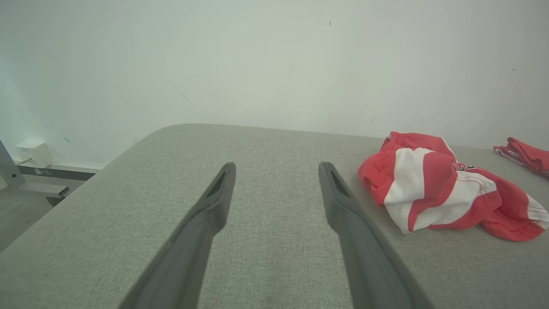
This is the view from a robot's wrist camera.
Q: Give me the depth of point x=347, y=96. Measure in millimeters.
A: 616
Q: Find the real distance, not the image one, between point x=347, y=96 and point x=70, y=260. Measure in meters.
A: 0.665
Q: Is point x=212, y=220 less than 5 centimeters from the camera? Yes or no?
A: no
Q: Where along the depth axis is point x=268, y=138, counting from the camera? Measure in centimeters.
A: 43.5
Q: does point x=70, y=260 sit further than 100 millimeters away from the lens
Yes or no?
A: yes
